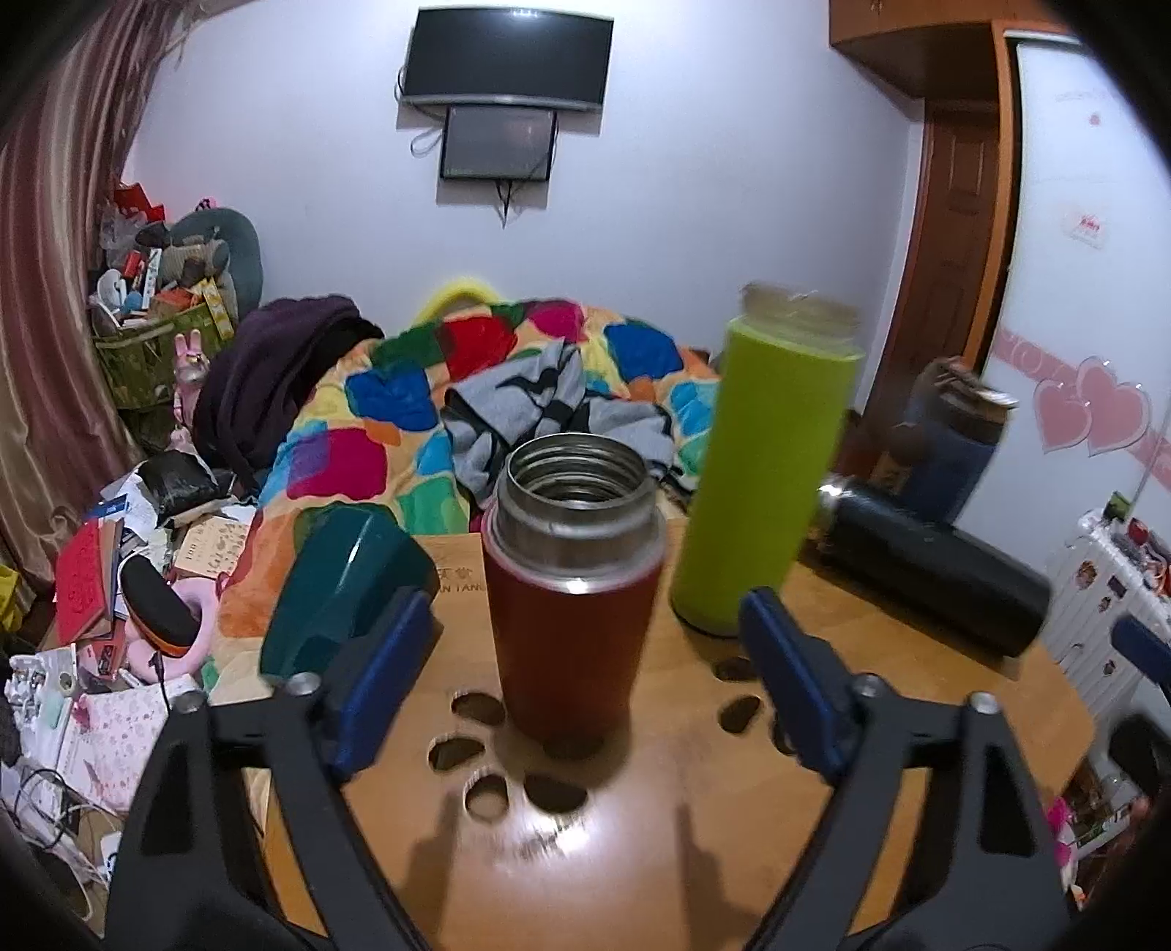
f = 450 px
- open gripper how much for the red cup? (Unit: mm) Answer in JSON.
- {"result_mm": 54}
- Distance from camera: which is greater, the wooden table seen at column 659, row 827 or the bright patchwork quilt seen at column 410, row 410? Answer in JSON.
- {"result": "bright patchwork quilt"}
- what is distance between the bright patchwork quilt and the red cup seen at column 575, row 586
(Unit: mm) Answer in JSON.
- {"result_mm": 645}
